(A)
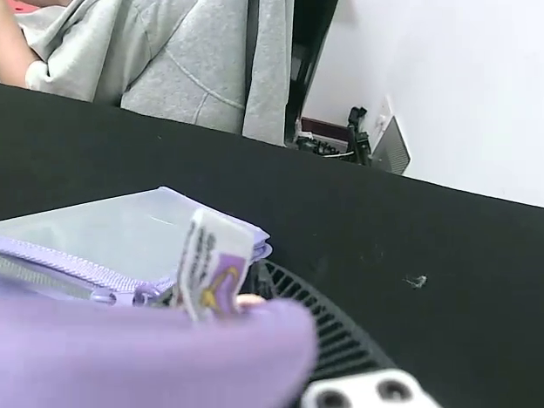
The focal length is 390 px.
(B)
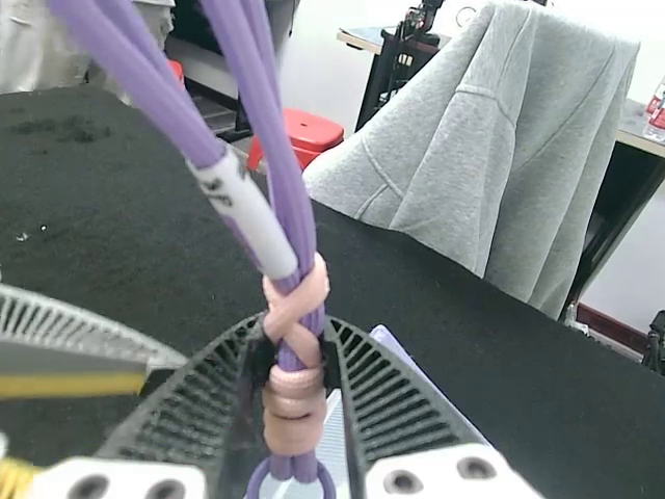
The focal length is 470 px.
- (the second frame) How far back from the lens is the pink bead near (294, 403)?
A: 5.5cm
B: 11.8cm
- B
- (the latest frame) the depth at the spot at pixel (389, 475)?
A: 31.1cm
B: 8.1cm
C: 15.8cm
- B
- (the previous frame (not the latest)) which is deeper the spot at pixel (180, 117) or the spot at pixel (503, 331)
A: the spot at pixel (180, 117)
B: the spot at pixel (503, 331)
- A
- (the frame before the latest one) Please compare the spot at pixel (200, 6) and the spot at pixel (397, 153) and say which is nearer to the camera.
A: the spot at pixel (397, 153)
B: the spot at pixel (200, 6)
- B
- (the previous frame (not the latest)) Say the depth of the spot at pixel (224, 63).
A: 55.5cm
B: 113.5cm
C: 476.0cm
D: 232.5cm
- A
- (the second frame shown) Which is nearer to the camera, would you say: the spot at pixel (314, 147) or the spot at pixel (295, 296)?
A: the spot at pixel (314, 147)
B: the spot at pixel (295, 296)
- B
